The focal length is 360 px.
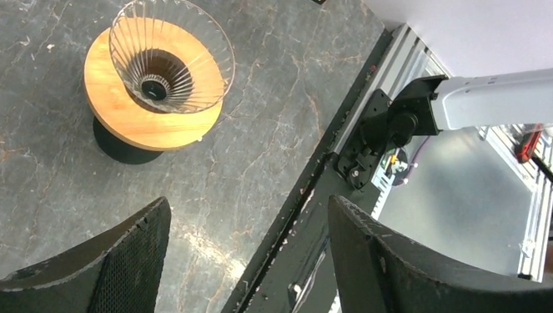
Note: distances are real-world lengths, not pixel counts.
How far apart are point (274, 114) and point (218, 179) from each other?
140 millimetres

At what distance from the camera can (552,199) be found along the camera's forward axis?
0.940 m

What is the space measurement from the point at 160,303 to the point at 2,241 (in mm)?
173

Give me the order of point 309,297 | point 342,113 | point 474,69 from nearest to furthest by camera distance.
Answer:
point 309,297 → point 342,113 → point 474,69

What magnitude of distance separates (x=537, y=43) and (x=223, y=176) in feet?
2.082

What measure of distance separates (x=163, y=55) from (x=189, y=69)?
0.025 metres

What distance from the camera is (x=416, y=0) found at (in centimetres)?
73.8

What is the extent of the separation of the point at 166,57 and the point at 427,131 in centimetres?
37.2

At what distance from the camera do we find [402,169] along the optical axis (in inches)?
25.92

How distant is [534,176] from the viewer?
35.92 inches

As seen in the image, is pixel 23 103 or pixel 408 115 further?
pixel 408 115

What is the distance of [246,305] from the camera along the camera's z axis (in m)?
0.452

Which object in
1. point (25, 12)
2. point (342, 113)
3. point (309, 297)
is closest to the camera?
point (25, 12)

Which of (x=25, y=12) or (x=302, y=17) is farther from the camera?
(x=302, y=17)

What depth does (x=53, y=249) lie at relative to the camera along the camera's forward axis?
35.4 cm

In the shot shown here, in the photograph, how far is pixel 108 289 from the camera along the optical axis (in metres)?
0.080

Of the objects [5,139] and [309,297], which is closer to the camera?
[5,139]

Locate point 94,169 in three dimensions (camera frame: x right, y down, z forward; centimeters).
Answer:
(-20.6, 1.4, 39.4)

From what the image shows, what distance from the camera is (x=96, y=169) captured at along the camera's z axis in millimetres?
395

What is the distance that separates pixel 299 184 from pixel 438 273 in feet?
1.538

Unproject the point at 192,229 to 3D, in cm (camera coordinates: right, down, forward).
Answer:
(-10.4, 9.1, 43.8)

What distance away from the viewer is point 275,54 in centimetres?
57.5

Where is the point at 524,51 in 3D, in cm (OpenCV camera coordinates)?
(46.9, -20.0, 71.0)
